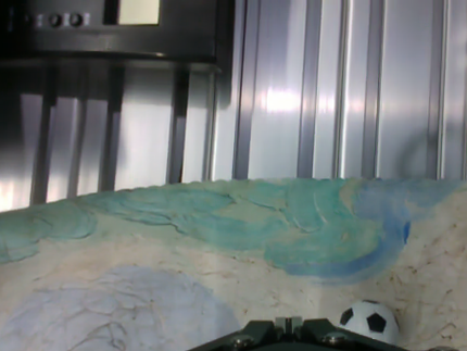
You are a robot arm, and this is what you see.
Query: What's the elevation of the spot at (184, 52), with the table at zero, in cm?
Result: 5.0
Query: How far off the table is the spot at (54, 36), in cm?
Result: 4.7
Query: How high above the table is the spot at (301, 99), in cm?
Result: 0.0
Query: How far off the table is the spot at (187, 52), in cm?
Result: 5.0
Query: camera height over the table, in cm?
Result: 29.4
